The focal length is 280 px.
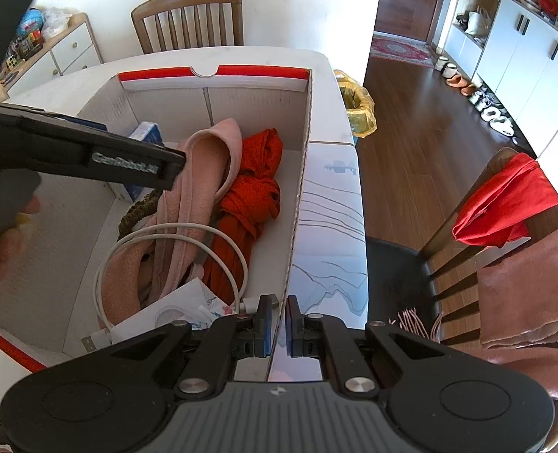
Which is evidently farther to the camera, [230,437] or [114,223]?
[114,223]

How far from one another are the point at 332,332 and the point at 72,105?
0.583 m

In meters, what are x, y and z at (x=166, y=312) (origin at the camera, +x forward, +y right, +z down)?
(0.179, -0.078, 0.059)

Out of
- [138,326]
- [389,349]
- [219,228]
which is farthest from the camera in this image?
[219,228]

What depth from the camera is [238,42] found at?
3.040 ft

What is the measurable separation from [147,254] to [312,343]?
0.161 m

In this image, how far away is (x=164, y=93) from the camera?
0.251m

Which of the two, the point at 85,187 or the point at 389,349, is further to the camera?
the point at 85,187

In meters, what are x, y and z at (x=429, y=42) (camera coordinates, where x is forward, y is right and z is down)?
(2.108, 1.519, -1.870)

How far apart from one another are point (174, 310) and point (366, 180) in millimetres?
1157

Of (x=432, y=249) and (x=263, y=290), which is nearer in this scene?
(x=263, y=290)

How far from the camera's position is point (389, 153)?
1300 mm

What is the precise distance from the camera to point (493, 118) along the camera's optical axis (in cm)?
146.3

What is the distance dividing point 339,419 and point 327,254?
202 millimetres

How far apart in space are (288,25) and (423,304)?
1.119 m

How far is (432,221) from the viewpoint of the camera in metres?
1.095

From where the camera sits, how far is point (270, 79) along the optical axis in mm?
230

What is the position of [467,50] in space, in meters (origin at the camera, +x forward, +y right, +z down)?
(1.656, 1.599, -1.509)

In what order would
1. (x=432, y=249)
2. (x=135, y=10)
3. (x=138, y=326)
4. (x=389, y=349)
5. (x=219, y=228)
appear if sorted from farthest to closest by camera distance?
(x=135, y=10) → (x=432, y=249) → (x=219, y=228) → (x=138, y=326) → (x=389, y=349)

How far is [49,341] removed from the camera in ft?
0.573

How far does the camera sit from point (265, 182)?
0.237 m

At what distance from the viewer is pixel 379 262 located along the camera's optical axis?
22.25 inches

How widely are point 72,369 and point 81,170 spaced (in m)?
0.072
